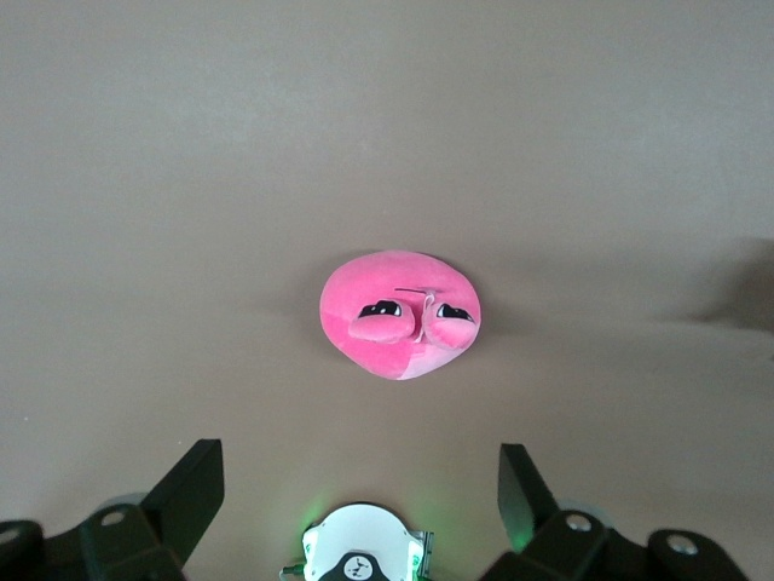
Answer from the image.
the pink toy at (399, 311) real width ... 18 centimeters
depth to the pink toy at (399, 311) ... 44 centimeters
